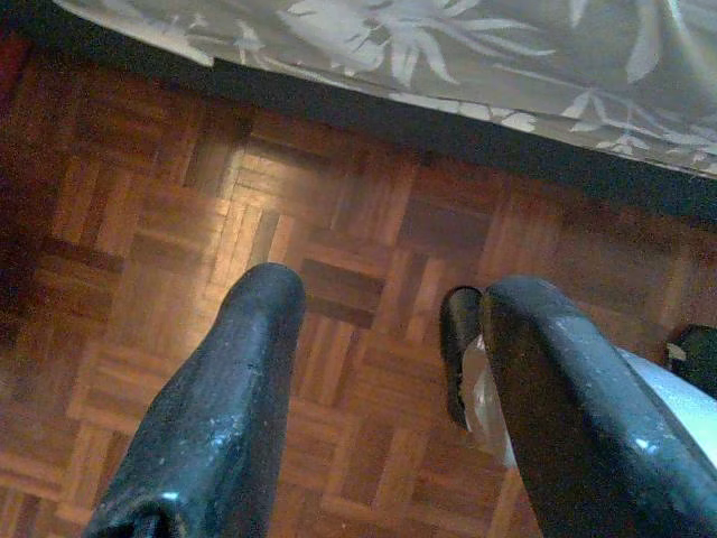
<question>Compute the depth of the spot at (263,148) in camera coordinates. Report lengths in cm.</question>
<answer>Approximately 67.9 centimeters.</answer>
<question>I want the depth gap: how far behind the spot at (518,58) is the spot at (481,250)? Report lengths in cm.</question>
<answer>Approximately 32.5 centimeters.</answer>
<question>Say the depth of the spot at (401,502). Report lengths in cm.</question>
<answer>Approximately 67.5 centimeters.</answer>
